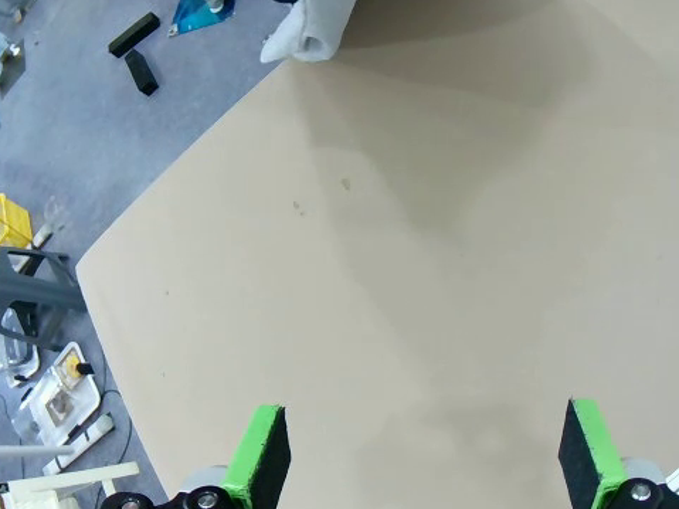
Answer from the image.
Question: Which object has the greater depth, the point at (284, 248) or the point at (417, 479)?
Answer: The point at (284, 248)

Question: How far from the camera would you say the point at (102, 121) is? (Unit: cm)
Answer: 210.9 cm

Question: What distance is the point at (338, 494) from the camera at? (Unit: cm)
Answer: 45.4 cm

Question: What's the extra depth of the point at (34, 179) beyond the point at (162, 329)? (Unit: cm)
Answer: 170.9 cm

Question: What is the direct line distance between the point at (162, 329) and the point at (34, 179)? (Unit: cm)
Answer: 222.9 cm

Question: I'd like the distance from the camera to the point at (641, 149). (Unit: cm)
Answer: 40.2 cm

